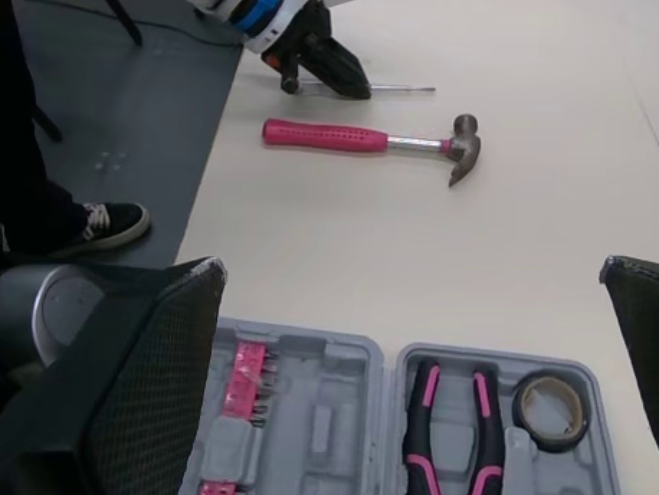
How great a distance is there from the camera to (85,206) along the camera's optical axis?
117.9cm

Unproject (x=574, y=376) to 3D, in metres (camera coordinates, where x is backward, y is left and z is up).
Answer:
(-0.324, -0.144, -0.076)

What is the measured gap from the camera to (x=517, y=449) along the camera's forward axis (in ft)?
0.980

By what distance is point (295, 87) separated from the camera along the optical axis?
0.488 meters

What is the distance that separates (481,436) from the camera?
0.302 m

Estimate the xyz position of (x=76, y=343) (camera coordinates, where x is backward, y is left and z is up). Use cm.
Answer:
(-6.9, 3.0, -1.1)

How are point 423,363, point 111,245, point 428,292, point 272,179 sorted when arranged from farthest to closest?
1. point 111,245
2. point 272,179
3. point 428,292
4. point 423,363

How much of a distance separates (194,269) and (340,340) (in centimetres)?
24.3

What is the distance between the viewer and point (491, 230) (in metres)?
0.410

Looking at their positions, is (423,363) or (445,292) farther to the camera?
(445,292)

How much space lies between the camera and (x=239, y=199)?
42.4 cm

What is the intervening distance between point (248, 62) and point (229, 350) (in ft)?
0.994

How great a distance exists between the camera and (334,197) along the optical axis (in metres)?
0.427

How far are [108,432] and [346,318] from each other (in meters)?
0.302

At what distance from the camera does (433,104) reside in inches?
19.64

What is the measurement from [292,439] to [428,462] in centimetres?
7.2

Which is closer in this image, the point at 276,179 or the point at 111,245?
the point at 276,179

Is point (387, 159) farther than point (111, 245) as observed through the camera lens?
No

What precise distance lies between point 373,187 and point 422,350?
5.93 inches

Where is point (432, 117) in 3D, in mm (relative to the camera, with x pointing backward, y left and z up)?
(-487, -90, 115)

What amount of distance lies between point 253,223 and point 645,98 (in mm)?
405

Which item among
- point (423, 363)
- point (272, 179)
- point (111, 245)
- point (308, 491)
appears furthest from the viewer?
point (111, 245)

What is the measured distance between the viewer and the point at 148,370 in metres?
0.072
